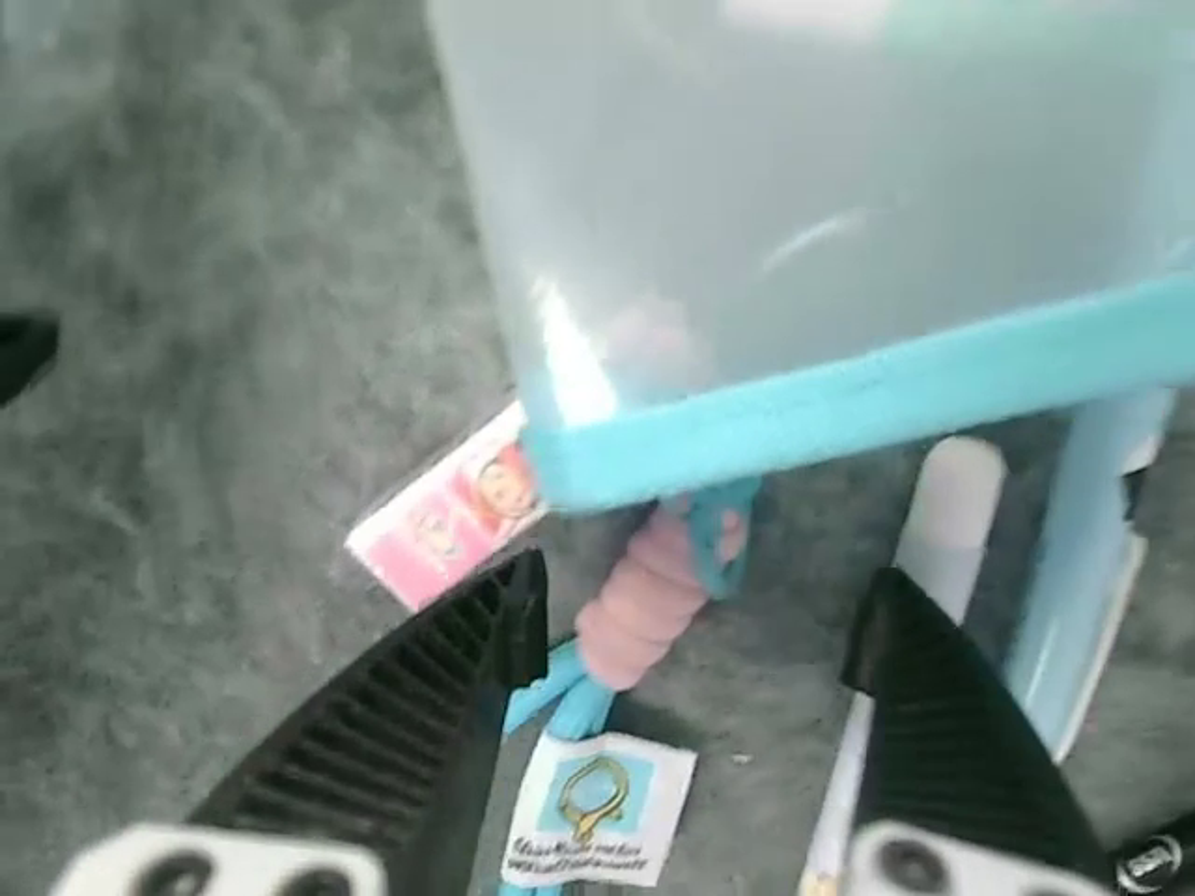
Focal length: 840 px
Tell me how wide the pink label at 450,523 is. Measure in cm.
1.5 centimetres
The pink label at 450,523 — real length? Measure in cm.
2.9 centimetres
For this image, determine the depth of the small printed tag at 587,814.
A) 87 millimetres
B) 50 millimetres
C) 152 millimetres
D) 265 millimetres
C) 152 millimetres
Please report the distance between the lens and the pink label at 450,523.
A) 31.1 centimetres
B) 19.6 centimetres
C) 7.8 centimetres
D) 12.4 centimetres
D) 12.4 centimetres
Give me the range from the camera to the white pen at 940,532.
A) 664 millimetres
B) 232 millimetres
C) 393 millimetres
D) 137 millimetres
D) 137 millimetres
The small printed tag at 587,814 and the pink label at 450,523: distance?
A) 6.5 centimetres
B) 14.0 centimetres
A) 6.5 centimetres
